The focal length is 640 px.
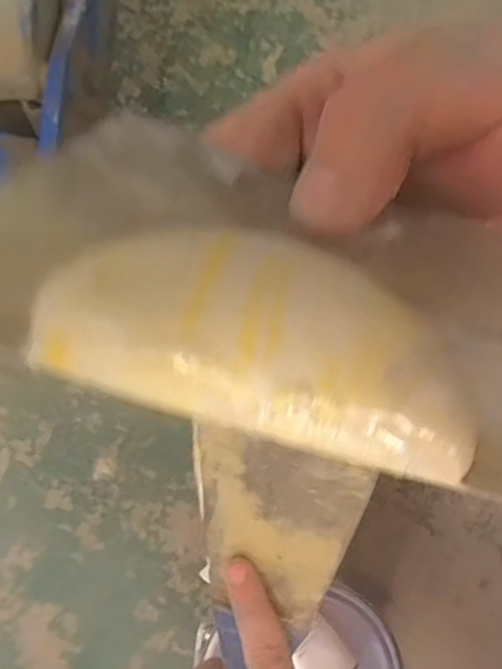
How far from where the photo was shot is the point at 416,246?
14.8 centimetres

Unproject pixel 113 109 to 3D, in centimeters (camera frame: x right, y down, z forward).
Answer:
(-15.7, -26.2, 80.8)

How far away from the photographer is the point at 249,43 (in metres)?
0.820

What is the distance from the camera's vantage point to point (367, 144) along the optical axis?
0.142 m

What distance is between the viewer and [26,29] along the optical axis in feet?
2.082

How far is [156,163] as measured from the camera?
154 mm

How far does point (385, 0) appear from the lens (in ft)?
2.797

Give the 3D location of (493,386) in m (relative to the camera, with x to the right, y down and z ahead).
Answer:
(0.048, 0.011, 0.121)

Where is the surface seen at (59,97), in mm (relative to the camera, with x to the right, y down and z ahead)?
(-164, -205, 605)

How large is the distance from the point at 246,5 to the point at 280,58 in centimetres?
8.0

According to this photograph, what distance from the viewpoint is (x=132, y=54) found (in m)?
0.821

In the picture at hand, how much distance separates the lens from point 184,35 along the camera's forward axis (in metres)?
0.829

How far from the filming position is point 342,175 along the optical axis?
143mm
